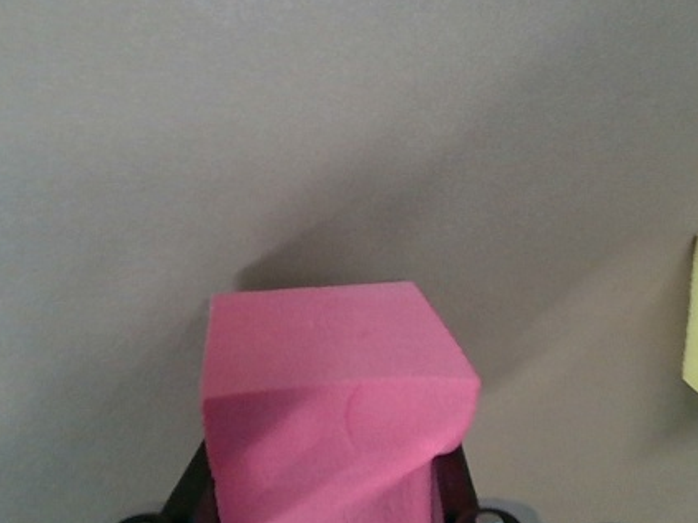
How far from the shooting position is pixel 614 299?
0.712ft

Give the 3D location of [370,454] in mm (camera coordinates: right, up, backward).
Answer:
(5, -40, -133)

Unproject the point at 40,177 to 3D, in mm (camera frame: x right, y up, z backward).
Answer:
(-84, 23, -175)

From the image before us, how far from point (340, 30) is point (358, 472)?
11.5 cm

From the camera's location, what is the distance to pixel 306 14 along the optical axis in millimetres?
171

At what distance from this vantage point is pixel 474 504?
12.6 cm

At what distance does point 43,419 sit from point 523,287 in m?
0.156

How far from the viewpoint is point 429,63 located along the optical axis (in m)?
0.181

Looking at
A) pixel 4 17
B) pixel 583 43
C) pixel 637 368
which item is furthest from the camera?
pixel 637 368

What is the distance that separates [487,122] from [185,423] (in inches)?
5.23

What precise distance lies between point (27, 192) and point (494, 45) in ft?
0.451

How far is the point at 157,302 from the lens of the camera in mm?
192

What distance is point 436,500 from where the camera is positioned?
13.5cm

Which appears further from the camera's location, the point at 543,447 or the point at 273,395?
the point at 543,447

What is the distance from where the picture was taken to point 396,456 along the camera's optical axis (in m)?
0.134

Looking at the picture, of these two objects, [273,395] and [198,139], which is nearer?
[273,395]

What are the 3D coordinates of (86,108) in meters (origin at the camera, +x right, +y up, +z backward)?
(-0.070, 0.041, -0.171)

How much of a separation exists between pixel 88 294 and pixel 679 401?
0.687 ft

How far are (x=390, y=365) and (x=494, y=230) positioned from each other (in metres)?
0.082

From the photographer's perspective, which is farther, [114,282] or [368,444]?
[114,282]

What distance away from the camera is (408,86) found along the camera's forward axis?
18.2 cm

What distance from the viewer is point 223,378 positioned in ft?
0.430

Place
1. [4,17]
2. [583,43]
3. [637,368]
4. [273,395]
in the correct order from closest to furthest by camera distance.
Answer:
1. [273,395]
2. [4,17]
3. [583,43]
4. [637,368]
